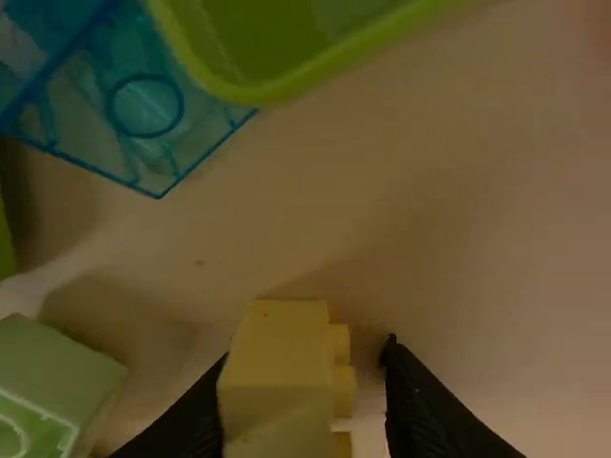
For this image, determine the depth of the pale green brick at pixel <57, 377>. In cm, please. Round it.
Answer: 8cm.
How far is the pale green brick at pixel <57, 377> to the point at <263, 38>, in cm? Round it.
Answer: 9cm.
Please report the distance between the lens and the point at <509, 382>. In cm, please. Round it.
Answer: 10cm.
what depth is the point at <263, 38> at
In cm, please. Round it.
Answer: 8cm.
Let me know the depth of the yellow brick at pixel <278, 377>. In cm, please. Round it.
Answer: 6cm.
What depth does the camera see the point at <281, 211> at, in cm? Round it.
Answer: 9cm.
How much is the distance from the yellow brick at pixel <278, 377> to the point at <281, 211>, in cm? Round it.
Answer: 4cm.
